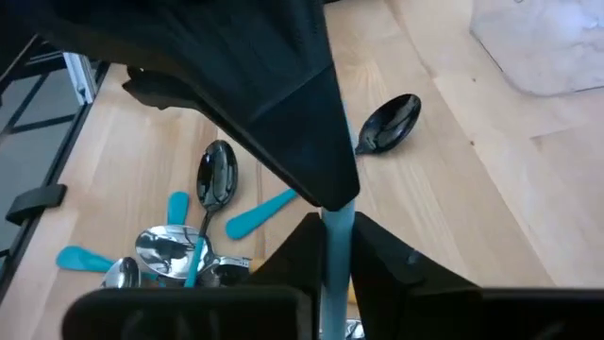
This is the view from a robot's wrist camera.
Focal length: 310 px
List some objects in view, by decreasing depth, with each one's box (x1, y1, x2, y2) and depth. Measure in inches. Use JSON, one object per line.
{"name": "silver spoon", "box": [135, 226, 250, 286], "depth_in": 9.3}
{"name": "silver spoon", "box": [101, 257, 142, 288], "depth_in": 8.7}
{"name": "silver spoon", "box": [199, 237, 251, 287], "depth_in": 8.7}

